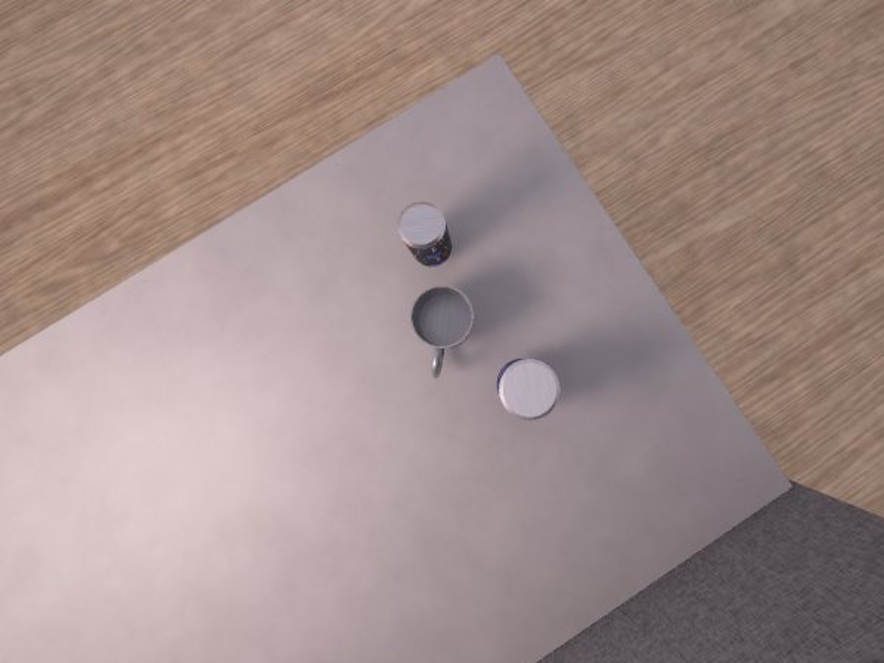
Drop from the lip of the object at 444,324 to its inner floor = 7.2 centimetres
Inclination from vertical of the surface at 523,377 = 90°
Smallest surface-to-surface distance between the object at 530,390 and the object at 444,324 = 5.8 centimetres
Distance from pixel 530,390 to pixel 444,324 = 17.5 centimetres
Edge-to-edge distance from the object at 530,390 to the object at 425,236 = 15.5 centimetres
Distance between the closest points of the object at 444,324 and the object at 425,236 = 3.5 centimetres
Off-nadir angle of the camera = 5°
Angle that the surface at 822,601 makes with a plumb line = 0°
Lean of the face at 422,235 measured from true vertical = 89°
